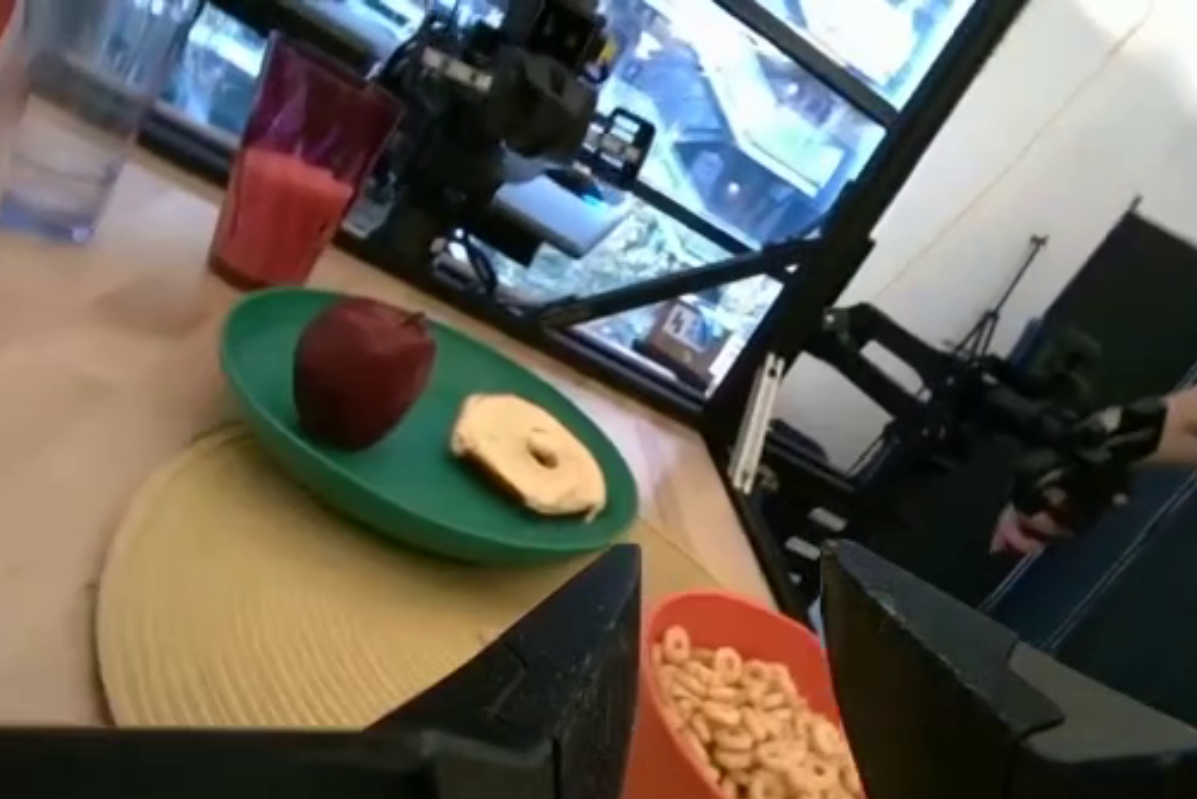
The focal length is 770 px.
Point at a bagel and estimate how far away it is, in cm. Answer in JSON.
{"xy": [513, 440], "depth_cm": 47.3}
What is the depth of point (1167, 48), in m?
3.273
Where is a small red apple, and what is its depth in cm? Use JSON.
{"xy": [366, 356], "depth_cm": 37.1}
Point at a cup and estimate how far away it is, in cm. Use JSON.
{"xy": [323, 120], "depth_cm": 48.4}
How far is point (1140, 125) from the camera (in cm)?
337.2
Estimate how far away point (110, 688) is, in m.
0.241
